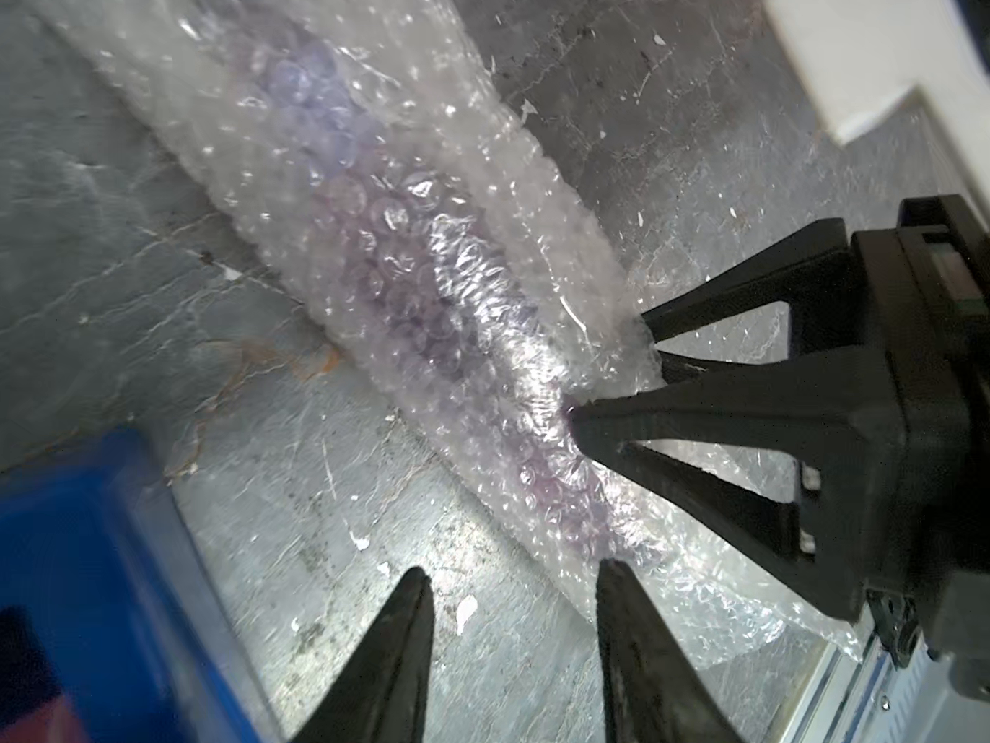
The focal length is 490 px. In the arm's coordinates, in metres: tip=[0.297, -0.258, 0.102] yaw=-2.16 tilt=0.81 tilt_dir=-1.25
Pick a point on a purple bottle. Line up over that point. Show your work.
Purple bottle: pixel (396, 249)
Going straight down, the gripper lands at: (380, 515)
Error right in the image: about -0.013 m, after correcting for the viewing angle (in raw pixels, the point is right of the landing spot)
Error up in the image: about 0.075 m
Image right, in the arm's axes = (cos(yaw), sin(yaw)) = (cos(-2.16), sin(-2.16)) = (-0.556, -0.831)
Image up, in the arm's axes = (-sin(yaw), cos(yaw)) = (0.831, -0.556)
Move = error right * image right + error up * image up = -0.013 * (-0.556, -0.831) + 0.075 * (0.831, -0.556) = (0.070, -0.031) m
Target = tip + move = (0.297, -0.258) + (0.070, -0.031) = (0.367, -0.289) m
Distance to move = sqrt(0.070^2 + (-0.031)^2) = 0.077 m
Already lined up (within 0.02 m)? 0.077 >= 0.02, so no
